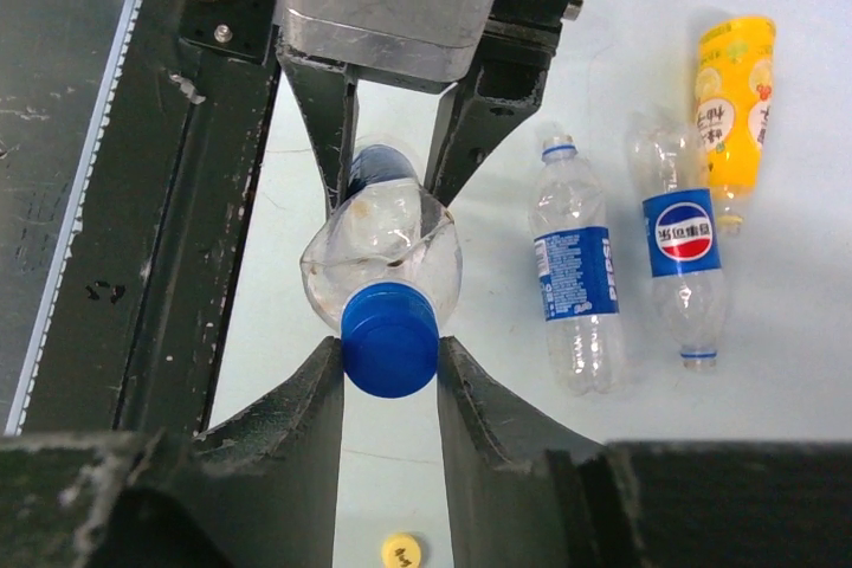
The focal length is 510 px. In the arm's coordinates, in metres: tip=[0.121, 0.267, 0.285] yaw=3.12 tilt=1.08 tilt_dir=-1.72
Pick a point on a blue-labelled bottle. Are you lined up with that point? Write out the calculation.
Blue-labelled bottle: pixel (382, 253)
Where the gripper would land if it went straight down: (389, 345)
Error right in the image ≈ 0.005 m
Error up in the image ≈ 0.036 m
Image right, in the arm's axes = (cos(yaw), sin(yaw)) = (cos(3.12), sin(3.12)) = (-1.000, 0.022)
Image up, in the arm's axes = (-sin(yaw), cos(yaw)) = (-0.022, -1.000)
Move = error right × image right + error up × image up = 0.005 × (-1.000, 0.022) + 0.036 × (-0.022, -1.000) = (-0.006, -0.036) m
Target = tip + move = (0.121, 0.267) + (-0.006, -0.036) = (0.115, 0.231) m
Length of the move = √((-0.006)² + (-0.036)²) = 0.036 m
Lined up (within 0.02 m)? 0.036 ≥ 0.02, so no
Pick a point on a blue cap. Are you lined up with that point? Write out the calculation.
Blue cap: pixel (389, 324)
Where the gripper would land if it went straight down: (389, 345)
Error right in the image ≈ -0.003 m
Error up in the image ≈ 0.005 m
Image right, in the arm's axes = (cos(yaw), sin(yaw)) = (cos(3.12), sin(3.12)) = (-1.000, 0.022)
Image up, in the arm's axes = (-sin(yaw), cos(yaw)) = (-0.022, -1.000)
Move = error right × image right + error up × image up = -0.003 × (-1.000, 0.022) + 0.005 × (-0.022, -1.000) = (0.003, -0.005) m
Target = tip + move = (0.121, 0.267) + (0.003, -0.005) = (0.124, 0.262) m
Length of the move = √(0.003² + (-0.005)²) = 0.006 m
Lined up (within 0.02 m)? 0.006 < 0.02, so yes
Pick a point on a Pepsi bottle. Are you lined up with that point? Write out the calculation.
Pepsi bottle: pixel (669, 168)
Where the gripper would land if it went straight down: (389, 345)
Error right in the image ≈ 0.330 m
Error up in the image ≈ 0.186 m
Image right, in the arm's axes = (cos(yaw), sin(yaw)) = (cos(3.12), sin(3.12)) = (-1.000, 0.022)
Image up, in the arm's axes = (-sin(yaw), cos(yaw)) = (-0.022, -1.000)
Move = error right × image right + error up × image up = 0.330 × (-1.000, 0.022) + 0.186 × (-0.022, -1.000) = (-0.334, -0.179) m
Target = tip + move = (0.121, 0.267) + (-0.334, -0.179) = (-0.213, 0.088) m
Length of the move = √((-0.334)² + (-0.179)²) = 0.379 m
Lined up (within 0.02 m)? 0.379 ≥ 0.02, so no
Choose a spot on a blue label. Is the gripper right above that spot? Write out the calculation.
Blue label: pixel (570, 251)
Where the gripper would land if it went straight down: (389, 345)
Error right in the image ≈ 0.211 m
Error up in the image ≈ 0.096 m
Image right, in the arm's axes = (cos(yaw), sin(yaw)) = (cos(3.12), sin(3.12)) = (-1.000, 0.022)
Image up, in the arm's axes = (-sin(yaw), cos(yaw)) = (-0.022, -1.000)
Move = error right × image right + error up × image up = 0.211 × (-1.000, 0.022) + 0.096 × (-0.022, -1.000) = (-0.213, -0.091) m
Target = tip + move = (0.121, 0.267) + (-0.213, -0.091) = (-0.092, 0.176) m
Length of the move = √((-0.213)² + (-0.091)²) = 0.232 m
Lined up (within 0.02 m)? 0.232 ≥ 0.02, so no
